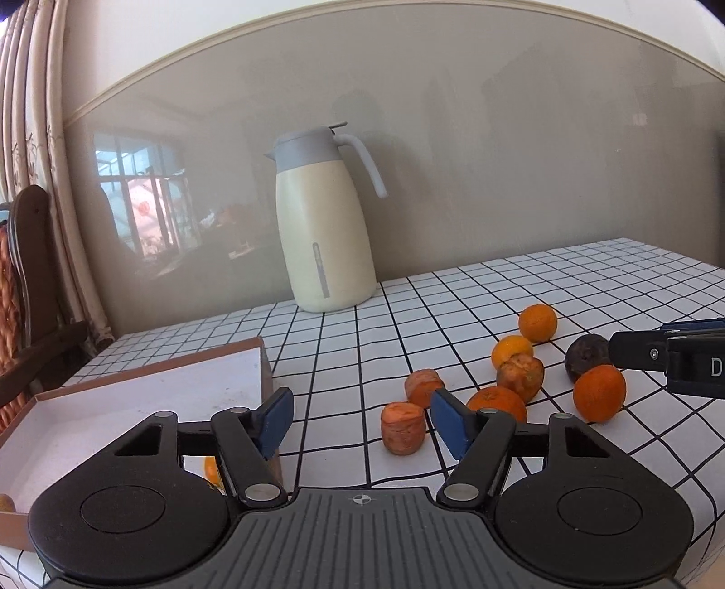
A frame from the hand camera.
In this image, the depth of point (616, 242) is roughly 55 centimeters.
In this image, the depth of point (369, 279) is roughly 51 centimeters.
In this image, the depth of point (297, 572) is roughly 4 centimeters.
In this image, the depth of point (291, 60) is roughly 49 centimeters.
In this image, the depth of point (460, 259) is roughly 61 centimeters.
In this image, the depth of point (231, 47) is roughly 47 centimeters.
